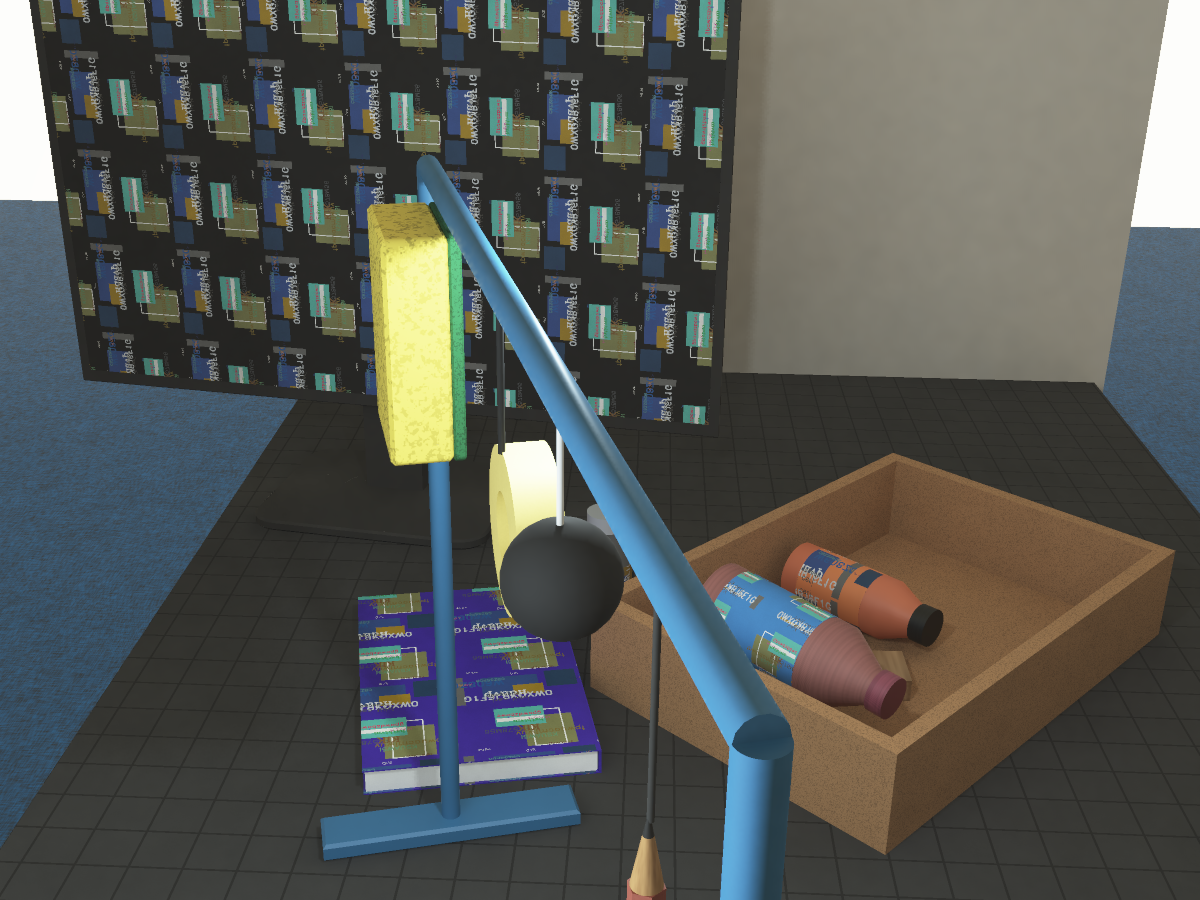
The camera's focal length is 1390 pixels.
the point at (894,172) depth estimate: 1543 mm
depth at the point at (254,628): 1095 mm
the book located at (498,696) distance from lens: 979 mm
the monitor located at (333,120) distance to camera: 1173 mm
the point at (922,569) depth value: 1194 mm
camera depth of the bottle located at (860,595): 1072 mm
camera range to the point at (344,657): 1058 mm
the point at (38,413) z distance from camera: 3527 mm
